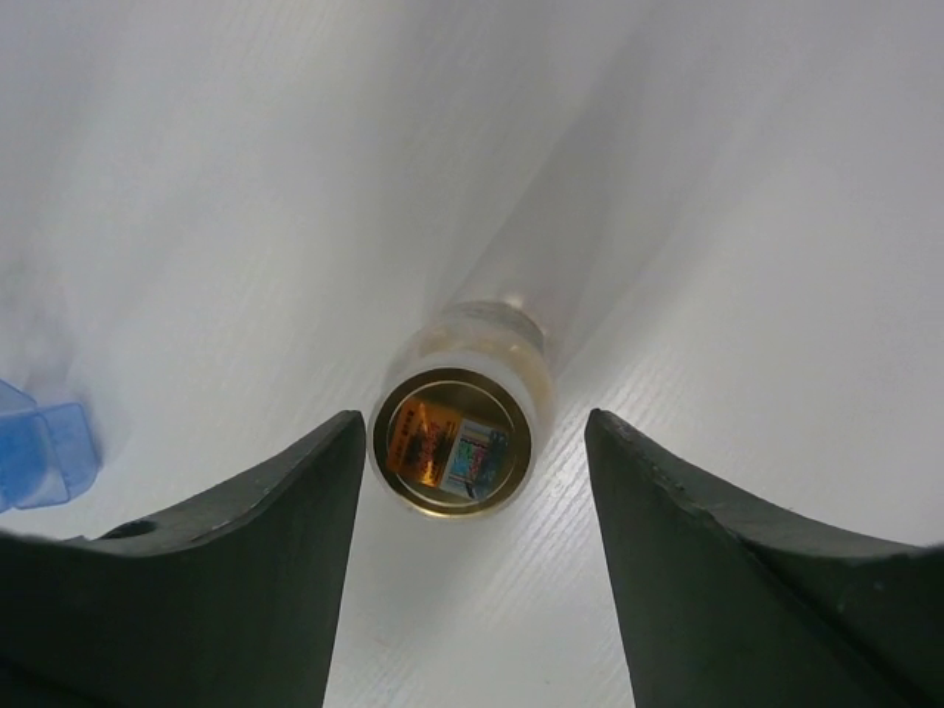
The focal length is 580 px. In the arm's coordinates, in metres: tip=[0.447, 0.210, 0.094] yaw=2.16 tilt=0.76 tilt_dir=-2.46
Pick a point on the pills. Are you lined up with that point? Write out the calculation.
Pills: pixel (425, 440)
Spot straight below the gripper: (474, 423)
Gap right in the image ≈ -0.009 m
Gap up in the image ≈ 0.001 m
Image right, in the arm's axes = (cos(yaw), sin(yaw)) = (cos(2.16), sin(2.16)) = (-0.556, 0.831)
Image up, in the arm's axes = (-sin(yaw), cos(yaw)) = (-0.831, -0.556)
Move = gap right * image right + gap up * image up = -0.009 * (-0.556, 0.831) + 0.001 * (-0.831, -0.556) = (0.004, -0.008) m
Goal = tip + move = (0.447, 0.210) + (0.004, -0.008) = (0.451, 0.202) m
Length of the move = sqrt(0.004^2 + (-0.008)^2) = 0.009 m
Lined up (within 0.02 m)? 0.009 < 0.02, so yes
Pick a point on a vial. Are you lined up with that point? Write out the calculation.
Vial: pixel (469, 370)
Spot straight below the gripper: (474, 423)
Gap right in the image ≈ 0.001 m
Gap up in the image ≈ 0.017 m
Image right, in the arm's axes = (cos(yaw), sin(yaw)) = (cos(2.16), sin(2.16)) = (-0.556, 0.831)
Image up, in the arm's axes = (-sin(yaw), cos(yaw)) = (-0.831, -0.556)
Move = gap right * image right + gap up * image up = 0.001 * (-0.556, 0.831) + 0.017 * (-0.831, -0.556) = (-0.015, -0.009) m
Goal = tip + move = (0.447, 0.210) + (-0.015, -0.009) = (0.432, 0.201) m
Length of the move = sqrt((-0.015)^2 + (-0.009)^2) = 0.017 m
Lined up (within 0.02 m)? 0.017 < 0.02, so yes
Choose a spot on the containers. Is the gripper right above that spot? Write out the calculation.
Containers: pixel (37, 450)
Spot straight below the gripper: (474, 423)
Gap right in the image ≈ -0.181 m
Gap up in the image ≈ -0.029 m
Image right, in the arm's axes = (cos(yaw), sin(yaw)) = (cos(2.16), sin(2.16)) = (-0.556, 0.831)
Image up, in the arm's axes = (-sin(yaw), cos(yaw)) = (-0.831, -0.556)
Move = gap right * image right + gap up * image up = -0.181 * (-0.556, 0.831) + (-0.029) * (-0.831, -0.556) = (0.125, -0.134) m
Goal = tip + move = (0.447, 0.210) + (0.125, -0.134) = (0.572, 0.076) m
Length of the move = sqrt(0.125^2 + (-0.134)^2) = 0.183 m
Lined up (within 0.02 m)? 0.183 >= 0.02, so no
